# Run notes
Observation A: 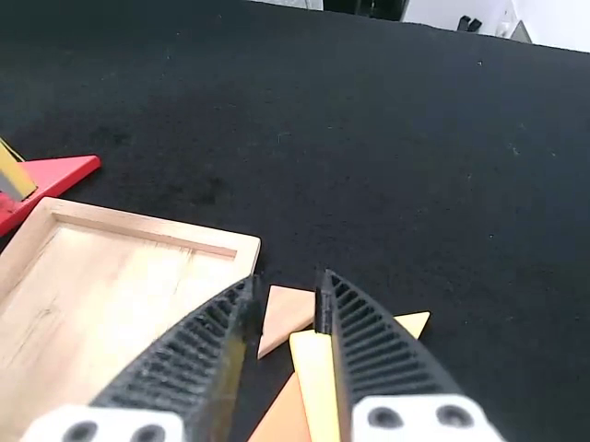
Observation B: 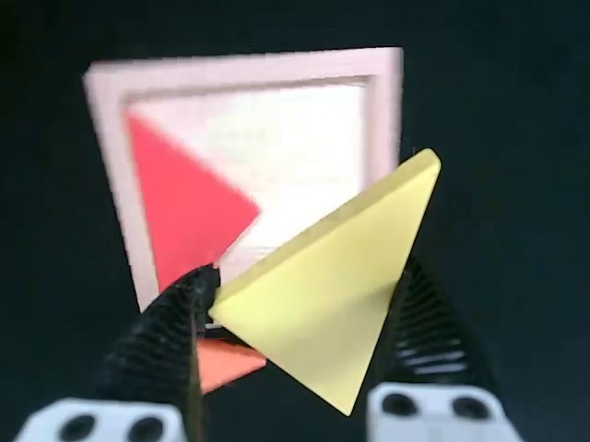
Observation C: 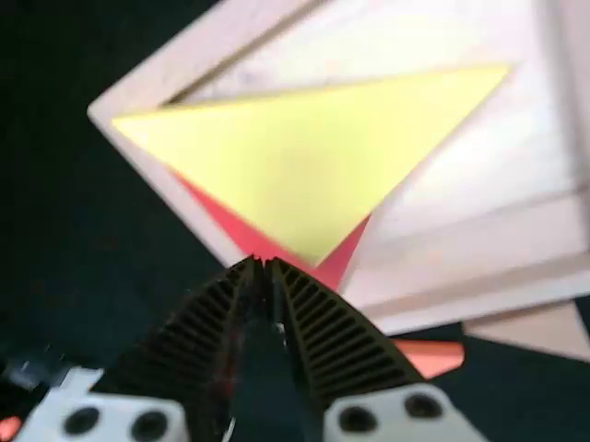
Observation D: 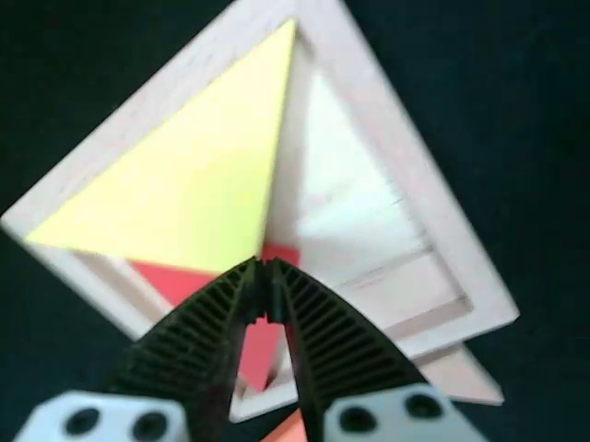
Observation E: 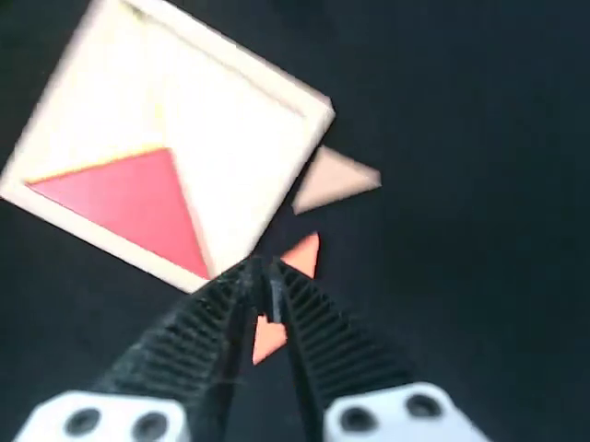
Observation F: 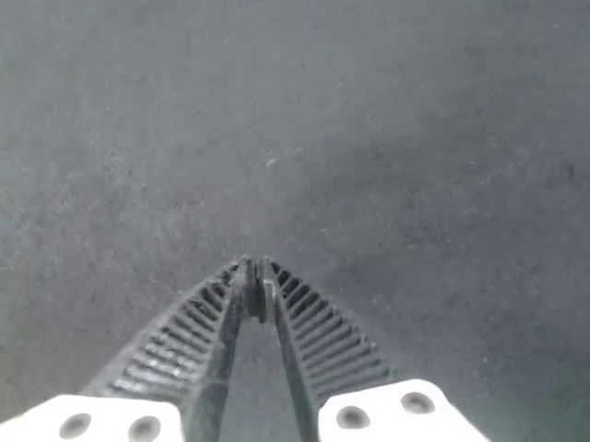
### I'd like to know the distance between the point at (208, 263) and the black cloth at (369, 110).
I get 79 mm.

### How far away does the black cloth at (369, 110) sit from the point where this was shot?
Maybe 146 mm.

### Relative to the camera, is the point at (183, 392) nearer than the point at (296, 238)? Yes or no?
yes

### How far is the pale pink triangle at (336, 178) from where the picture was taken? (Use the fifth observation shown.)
It's roughly 218 mm from the lens.

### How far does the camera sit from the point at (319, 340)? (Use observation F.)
The point at (319, 340) sits about 94 mm away.

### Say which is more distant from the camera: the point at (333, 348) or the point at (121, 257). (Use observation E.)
The farther one is the point at (121, 257).

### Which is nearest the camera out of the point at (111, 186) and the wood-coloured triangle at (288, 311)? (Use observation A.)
That's the wood-coloured triangle at (288, 311).

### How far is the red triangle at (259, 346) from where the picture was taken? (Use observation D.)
Roughly 150 mm from the viewpoint.

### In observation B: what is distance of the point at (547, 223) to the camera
Estimated at 232 mm.

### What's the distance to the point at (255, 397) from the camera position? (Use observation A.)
Maybe 174 mm.

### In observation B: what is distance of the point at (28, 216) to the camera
I'd estimate 176 mm.

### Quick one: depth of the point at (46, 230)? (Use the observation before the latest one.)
The point at (46, 230) sits about 205 mm away.

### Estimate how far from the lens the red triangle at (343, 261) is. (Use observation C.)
Approximately 139 mm.

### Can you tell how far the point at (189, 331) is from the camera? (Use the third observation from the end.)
I'd estimate 94 mm.

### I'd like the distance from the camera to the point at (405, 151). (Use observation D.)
It's roughly 107 mm from the lens.

